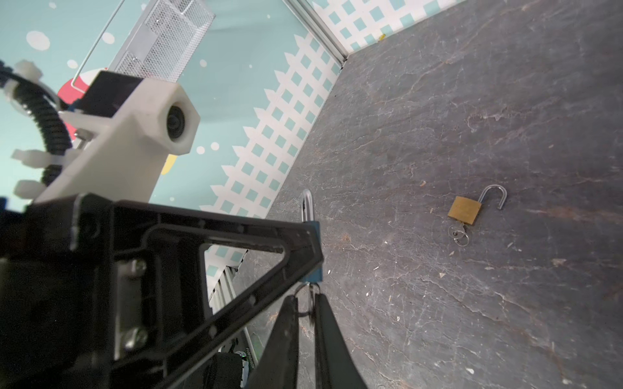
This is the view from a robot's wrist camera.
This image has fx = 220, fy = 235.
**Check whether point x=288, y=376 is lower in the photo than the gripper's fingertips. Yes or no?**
yes

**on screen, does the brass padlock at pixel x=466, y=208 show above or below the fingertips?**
above

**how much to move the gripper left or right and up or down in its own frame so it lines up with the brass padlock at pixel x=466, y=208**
right 177 millimetres, then down 40 millimetres

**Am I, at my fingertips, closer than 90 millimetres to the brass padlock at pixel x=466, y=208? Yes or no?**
no

